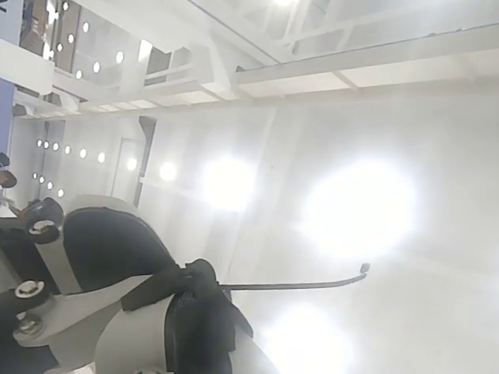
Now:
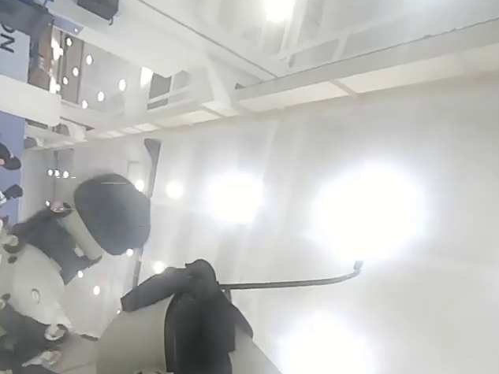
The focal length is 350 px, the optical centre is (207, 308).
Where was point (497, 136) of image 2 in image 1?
[493, 142]
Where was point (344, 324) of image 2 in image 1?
[329, 319]
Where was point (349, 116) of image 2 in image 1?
[349, 109]
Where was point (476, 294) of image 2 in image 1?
[459, 296]
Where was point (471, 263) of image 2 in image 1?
[457, 266]
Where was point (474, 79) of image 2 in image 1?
[475, 82]
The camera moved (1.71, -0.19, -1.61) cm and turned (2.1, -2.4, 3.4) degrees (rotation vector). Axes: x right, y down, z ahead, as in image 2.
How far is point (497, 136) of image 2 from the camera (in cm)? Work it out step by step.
In image 1: (493, 142)
Lens distortion: small
With the camera's turn undone = (493, 142) rotated by (-2.1, 2.4, -3.4) degrees = (503, 135)
Parallax in x = 503 - 497 = 6 px, too small to triangulate
Depth ~ 198.6 cm
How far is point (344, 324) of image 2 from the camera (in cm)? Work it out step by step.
In image 1: (329, 319)
Lens distortion: small
With the camera's turn undone = (329, 319) rotated by (-2.1, 2.4, -3.4) degrees = (347, 324)
Parallax in x = 347 - 344 = 3 px, too small to triangulate
Depth ~ 265.2 cm
